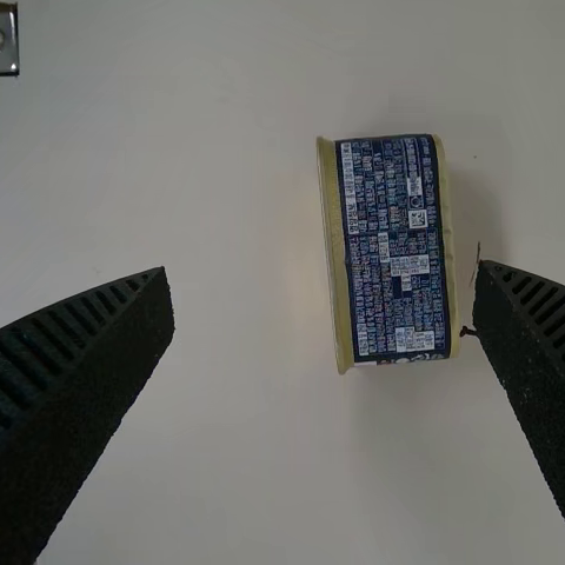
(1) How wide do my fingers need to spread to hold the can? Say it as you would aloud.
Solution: Five centimetres.
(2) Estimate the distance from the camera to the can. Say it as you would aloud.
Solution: Nineteen centimetres.
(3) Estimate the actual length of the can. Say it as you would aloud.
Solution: Nine centimetres.
